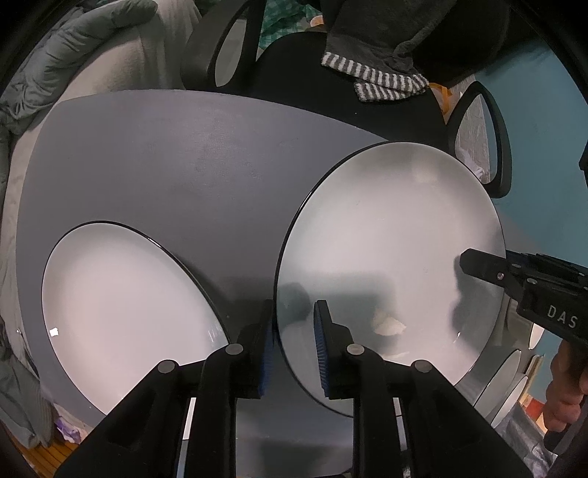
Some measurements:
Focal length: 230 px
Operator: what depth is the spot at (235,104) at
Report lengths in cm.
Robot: 13.7 cm
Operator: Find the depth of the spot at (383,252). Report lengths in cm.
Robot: 13.5 cm
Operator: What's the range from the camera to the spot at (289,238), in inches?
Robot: 4.4 in
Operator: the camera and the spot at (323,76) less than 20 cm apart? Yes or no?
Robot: no
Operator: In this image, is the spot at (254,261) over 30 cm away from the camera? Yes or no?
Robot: no
